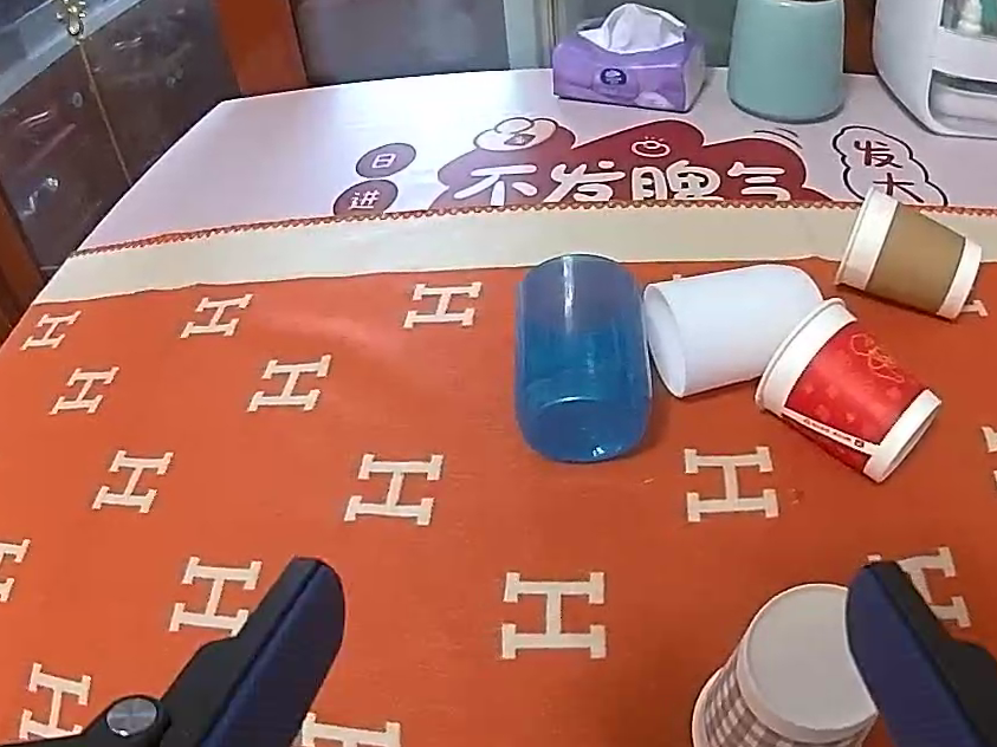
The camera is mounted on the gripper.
Prompt: Listing the blue plastic cup at (580, 359) and the grey checked paper cup at (784, 714) by position from left to right, someone accidentally reversed the order. Which ended up last, the blue plastic cup at (580, 359) or the grey checked paper cup at (784, 714)?
Response: the blue plastic cup

Prompt: Which way would a fan aimed from the blue plastic cup at (580, 359) at the teal canister push the air, right or left as seen by the camera?
Response: right

Prompt: After a quarter turn clockwise of the image, which of the grey checked paper cup at (784, 714) or the blue plastic cup at (580, 359) lies closer to the left edge?
Response: the grey checked paper cup

Prompt: Assuming identical actual sizes, which would cover fewer pixels: the white cup at (731, 327) or the grey checked paper cup at (784, 714)?
Response: the white cup

Prompt: If the image were mistakenly rotated a full 360 degrees, which side of centre would the teal canister land on, right or left?
Response: right

